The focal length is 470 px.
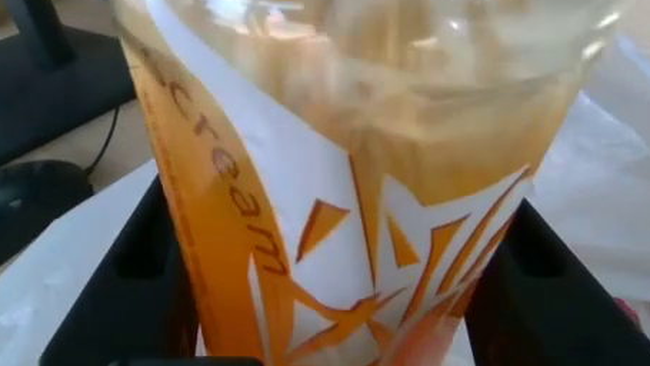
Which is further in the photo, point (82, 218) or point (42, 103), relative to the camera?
point (42, 103)

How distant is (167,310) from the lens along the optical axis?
0.073 m

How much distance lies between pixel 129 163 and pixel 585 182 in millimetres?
238

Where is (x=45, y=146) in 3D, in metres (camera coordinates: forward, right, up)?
(0.298, -0.187, 0.024)

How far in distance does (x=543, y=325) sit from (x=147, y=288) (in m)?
0.063

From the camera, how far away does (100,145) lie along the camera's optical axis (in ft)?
0.970

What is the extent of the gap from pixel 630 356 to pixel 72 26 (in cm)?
52.8

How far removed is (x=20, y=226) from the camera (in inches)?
8.67

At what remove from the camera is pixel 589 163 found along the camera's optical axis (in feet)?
0.605

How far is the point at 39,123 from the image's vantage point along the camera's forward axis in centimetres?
30.5

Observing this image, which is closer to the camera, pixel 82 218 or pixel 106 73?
pixel 82 218

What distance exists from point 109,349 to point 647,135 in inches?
7.47

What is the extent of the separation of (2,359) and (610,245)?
0.193m

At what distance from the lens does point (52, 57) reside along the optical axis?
14.50 inches

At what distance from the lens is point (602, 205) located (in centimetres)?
18.1

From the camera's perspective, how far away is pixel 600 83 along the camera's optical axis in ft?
0.616

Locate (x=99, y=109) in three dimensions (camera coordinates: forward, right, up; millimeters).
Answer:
(325, -164, 53)

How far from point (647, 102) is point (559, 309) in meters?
0.141

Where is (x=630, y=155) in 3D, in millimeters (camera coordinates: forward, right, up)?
(178, 112, 11)

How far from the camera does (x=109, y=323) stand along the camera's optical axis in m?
0.070
